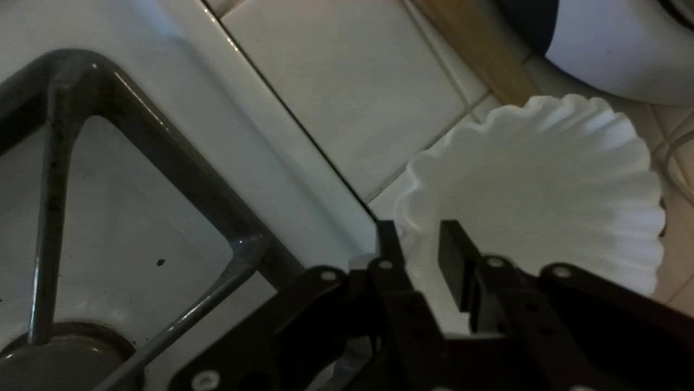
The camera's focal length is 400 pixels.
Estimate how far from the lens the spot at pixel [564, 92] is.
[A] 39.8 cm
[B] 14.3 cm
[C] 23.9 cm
[C]
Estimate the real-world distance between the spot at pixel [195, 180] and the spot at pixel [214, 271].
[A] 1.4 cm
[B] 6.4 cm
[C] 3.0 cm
[B]
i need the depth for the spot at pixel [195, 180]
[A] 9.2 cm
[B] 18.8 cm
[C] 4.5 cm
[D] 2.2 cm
[B]
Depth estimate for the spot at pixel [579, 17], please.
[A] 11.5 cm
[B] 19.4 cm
[B]
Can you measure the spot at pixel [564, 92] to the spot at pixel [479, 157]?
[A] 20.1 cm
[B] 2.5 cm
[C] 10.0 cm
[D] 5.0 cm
[C]
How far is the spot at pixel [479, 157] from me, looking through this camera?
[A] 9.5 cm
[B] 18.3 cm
[B]
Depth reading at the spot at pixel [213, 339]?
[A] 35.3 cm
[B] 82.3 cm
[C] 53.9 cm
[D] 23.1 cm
[D]
